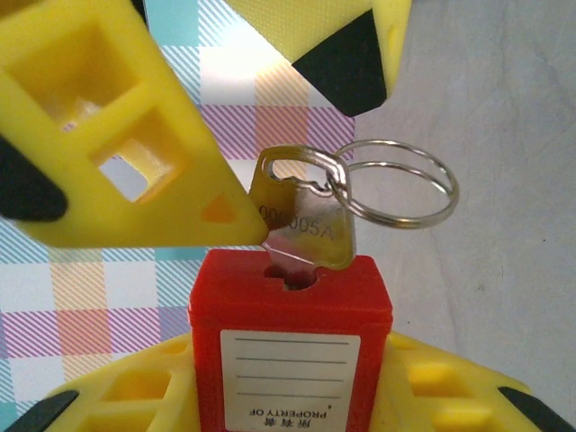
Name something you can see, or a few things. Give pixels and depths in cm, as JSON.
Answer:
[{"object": "red padlock", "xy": [290, 359], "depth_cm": 6.8}, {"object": "key", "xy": [306, 234], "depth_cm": 6.8}]

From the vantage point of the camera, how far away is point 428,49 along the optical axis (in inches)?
13.73

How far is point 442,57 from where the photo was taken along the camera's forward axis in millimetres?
325

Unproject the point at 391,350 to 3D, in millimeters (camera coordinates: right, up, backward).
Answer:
(24, -29, -77)

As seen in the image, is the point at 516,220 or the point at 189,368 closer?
the point at 189,368

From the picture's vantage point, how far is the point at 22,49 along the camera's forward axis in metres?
0.036

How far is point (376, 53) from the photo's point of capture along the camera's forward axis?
0.255 ft

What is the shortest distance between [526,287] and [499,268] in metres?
0.026

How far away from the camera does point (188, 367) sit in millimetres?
71

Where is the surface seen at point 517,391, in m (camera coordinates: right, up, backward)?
(0.041, -0.031, -0.061)

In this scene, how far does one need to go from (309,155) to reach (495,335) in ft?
0.867

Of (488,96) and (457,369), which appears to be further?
(488,96)

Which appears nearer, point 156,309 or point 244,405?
point 244,405

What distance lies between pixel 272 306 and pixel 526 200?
233mm

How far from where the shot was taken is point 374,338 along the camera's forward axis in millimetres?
66

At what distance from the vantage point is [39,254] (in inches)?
23.05

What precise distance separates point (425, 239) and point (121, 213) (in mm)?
358

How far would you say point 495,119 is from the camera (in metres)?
0.258
